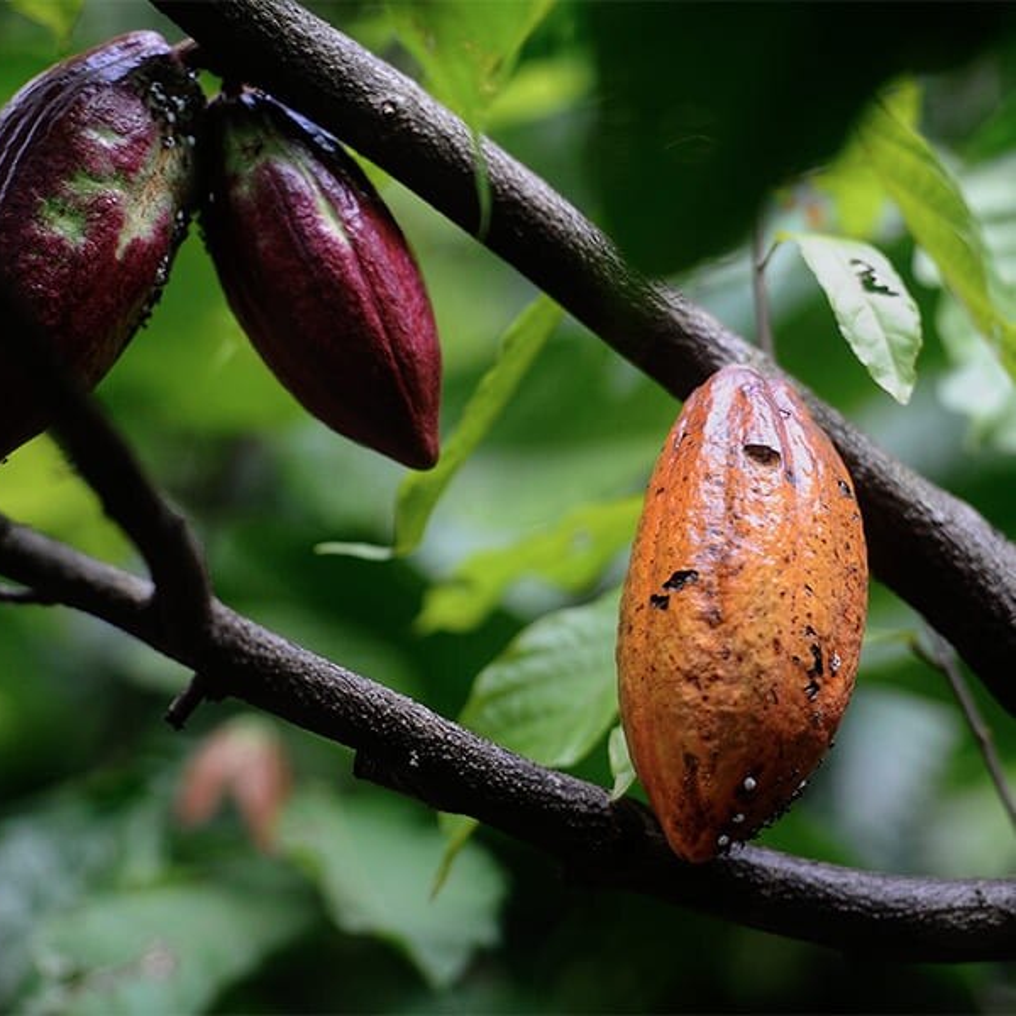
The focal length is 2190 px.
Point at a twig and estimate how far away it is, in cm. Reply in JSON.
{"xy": [49, 376], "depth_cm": 63.5}
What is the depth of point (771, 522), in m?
0.758
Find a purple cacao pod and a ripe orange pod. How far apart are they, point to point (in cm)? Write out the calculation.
Purple cacao pod: pixel (58, 239), depth ≈ 76.7 cm
Ripe orange pod: pixel (739, 610), depth ≈ 74.2 cm
Gap across the image ≈ 26.7 cm
Depth gap = 76.7 - 74.2 = 2.5 cm
Total distance = √(gap across the image² + depth gap²) = √(26.7² + 2.5²) = 26.8 cm
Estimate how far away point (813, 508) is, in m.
0.769
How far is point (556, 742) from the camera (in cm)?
101.2
